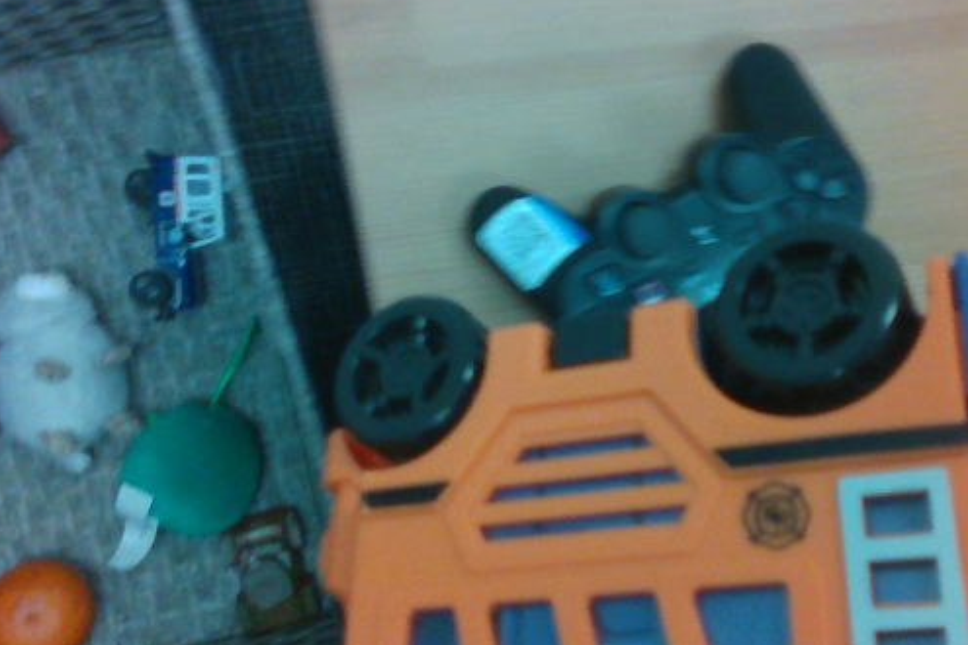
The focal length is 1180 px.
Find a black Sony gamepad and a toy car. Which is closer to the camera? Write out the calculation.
Black Sony gamepad: at (773, 174), depth ≈ 43.1 cm
Toy car: at (178, 190), depth ≈ 87.2 cm
Depths: 43.1 < 87.2
Answer: black Sony gamepad
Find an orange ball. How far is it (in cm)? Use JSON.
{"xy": [30, 630], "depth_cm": 84.4}
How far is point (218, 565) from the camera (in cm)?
89.7
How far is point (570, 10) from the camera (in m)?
0.477
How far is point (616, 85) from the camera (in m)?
0.480
